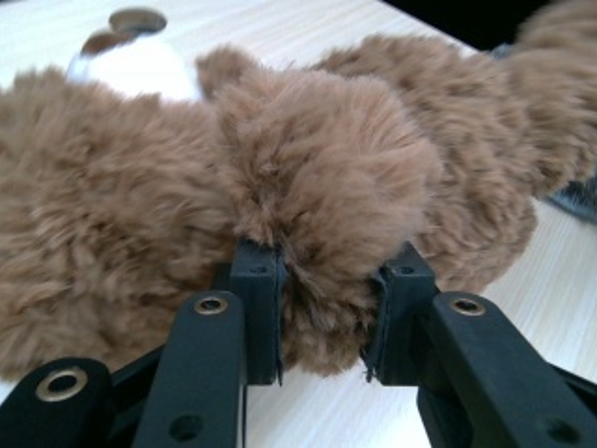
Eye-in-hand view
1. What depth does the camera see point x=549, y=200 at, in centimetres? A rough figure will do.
~31 cm
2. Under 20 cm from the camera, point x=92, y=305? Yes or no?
yes
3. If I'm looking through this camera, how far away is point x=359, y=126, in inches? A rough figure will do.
~4 in
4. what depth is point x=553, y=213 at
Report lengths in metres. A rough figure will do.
~0.30 m
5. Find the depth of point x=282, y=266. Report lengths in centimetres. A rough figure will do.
~9 cm
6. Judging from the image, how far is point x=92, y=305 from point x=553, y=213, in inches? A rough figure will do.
~12 in
